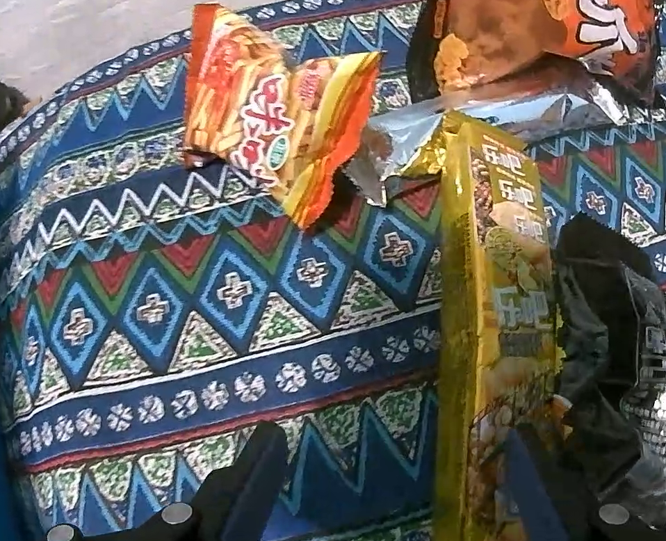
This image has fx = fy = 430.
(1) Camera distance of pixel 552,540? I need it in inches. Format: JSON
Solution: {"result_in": 2.5}
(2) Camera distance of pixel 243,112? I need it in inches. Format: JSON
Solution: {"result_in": 6.0}
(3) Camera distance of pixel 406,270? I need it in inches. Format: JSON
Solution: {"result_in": 7.0}
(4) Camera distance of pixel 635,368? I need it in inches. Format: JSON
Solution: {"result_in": 4.0}
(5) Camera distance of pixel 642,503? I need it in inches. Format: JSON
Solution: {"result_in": 3.4}
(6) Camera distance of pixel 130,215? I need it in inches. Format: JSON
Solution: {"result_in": 7.4}
